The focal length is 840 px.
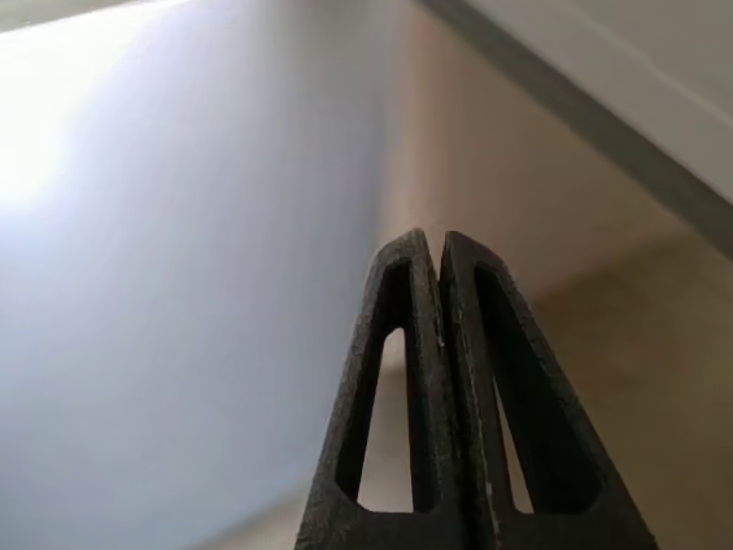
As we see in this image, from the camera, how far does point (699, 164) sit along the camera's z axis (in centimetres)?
41.6

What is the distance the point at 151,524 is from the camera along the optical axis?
1.052 metres

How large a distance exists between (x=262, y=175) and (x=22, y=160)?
22.2cm

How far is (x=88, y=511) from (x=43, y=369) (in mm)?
253

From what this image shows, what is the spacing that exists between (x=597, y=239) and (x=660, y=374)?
26.7cm

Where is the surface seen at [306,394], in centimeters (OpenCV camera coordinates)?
(-7.6, 15.0, 105.7)

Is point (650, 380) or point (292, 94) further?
point (650, 380)

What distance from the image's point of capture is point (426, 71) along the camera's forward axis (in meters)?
0.935

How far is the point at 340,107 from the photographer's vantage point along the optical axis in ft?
2.614

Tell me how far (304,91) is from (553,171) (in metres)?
0.530

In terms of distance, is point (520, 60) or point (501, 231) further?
point (501, 231)

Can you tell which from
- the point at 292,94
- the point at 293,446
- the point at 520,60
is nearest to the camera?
the point at 520,60

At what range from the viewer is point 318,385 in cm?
105.4

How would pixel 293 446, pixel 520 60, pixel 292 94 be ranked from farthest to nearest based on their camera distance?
1. pixel 293 446
2. pixel 292 94
3. pixel 520 60

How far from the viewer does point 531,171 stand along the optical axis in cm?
115.4

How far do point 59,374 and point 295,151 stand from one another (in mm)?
313

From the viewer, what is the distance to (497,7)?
52.3cm

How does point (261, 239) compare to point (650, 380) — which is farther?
point (650, 380)

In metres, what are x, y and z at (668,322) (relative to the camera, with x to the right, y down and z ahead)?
(0.544, 0.085, 1.514)

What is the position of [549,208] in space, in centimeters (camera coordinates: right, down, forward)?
(26.8, -9.9, 123.6)

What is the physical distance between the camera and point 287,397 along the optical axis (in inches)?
40.94

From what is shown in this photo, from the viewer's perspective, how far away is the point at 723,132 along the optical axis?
15.64 inches

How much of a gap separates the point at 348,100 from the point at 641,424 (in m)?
0.840
